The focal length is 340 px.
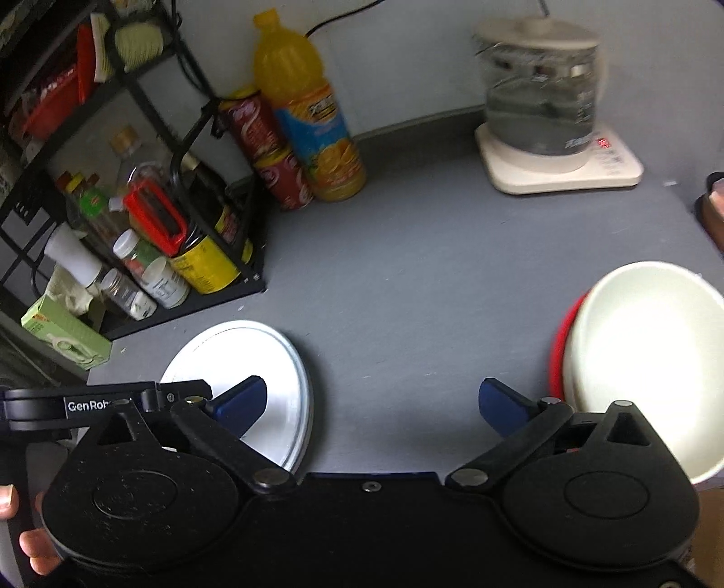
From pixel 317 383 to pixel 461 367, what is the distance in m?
0.138

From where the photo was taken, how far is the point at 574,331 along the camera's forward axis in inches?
6.86

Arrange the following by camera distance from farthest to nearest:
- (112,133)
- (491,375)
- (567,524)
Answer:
(112,133), (491,375), (567,524)

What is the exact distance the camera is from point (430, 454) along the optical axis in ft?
0.833

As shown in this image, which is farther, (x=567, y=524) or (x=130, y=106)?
(x=130, y=106)

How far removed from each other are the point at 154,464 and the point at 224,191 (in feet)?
1.447

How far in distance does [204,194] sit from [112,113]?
0.834 ft

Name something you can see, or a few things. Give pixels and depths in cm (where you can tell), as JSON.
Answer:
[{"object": "plates", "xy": [281, 362], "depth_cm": 31.5}, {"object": "red bowl", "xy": [559, 353], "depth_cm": 19.1}, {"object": "glass kettle", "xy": [538, 94]}, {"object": "orange juice bottle", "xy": [316, 118], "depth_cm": 35.5}, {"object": "green box", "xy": [63, 334]}, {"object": "cream bowl", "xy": [647, 375]}]

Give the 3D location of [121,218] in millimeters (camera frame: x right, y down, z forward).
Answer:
(-342, -109, 358)

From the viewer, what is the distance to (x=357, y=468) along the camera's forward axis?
0.863 feet

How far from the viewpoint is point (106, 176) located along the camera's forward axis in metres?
0.412

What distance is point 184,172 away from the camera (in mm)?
335

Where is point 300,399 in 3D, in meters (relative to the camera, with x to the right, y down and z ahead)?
(-0.062, 0.088, 0.280)

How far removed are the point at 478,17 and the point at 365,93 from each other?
204mm

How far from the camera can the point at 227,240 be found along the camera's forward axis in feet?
1.217

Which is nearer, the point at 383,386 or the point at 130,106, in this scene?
the point at 383,386

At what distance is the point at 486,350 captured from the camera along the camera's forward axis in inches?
11.42

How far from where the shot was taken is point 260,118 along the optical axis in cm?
37.4
